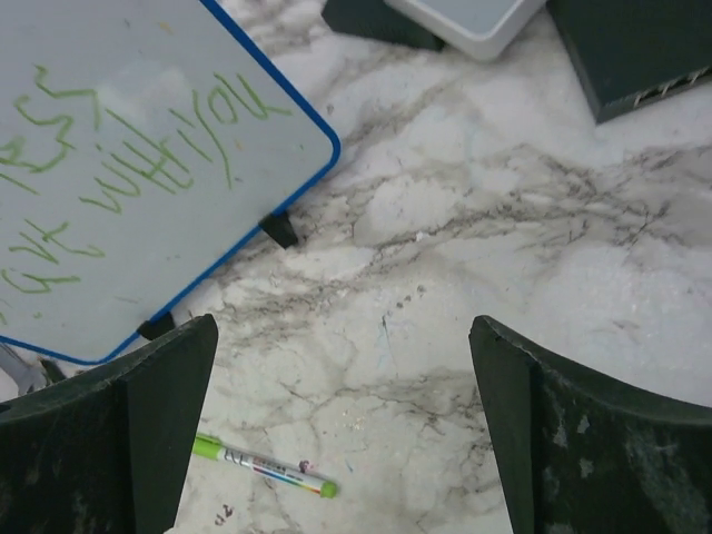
[INFO] viewer distance to the board @ [167, 167]: 284 mm
[INFO] depth at the point at [488, 303]: 281 mm
[INFO] the point at [108, 431] or the point at [310, 207] nearer camera: the point at [108, 431]
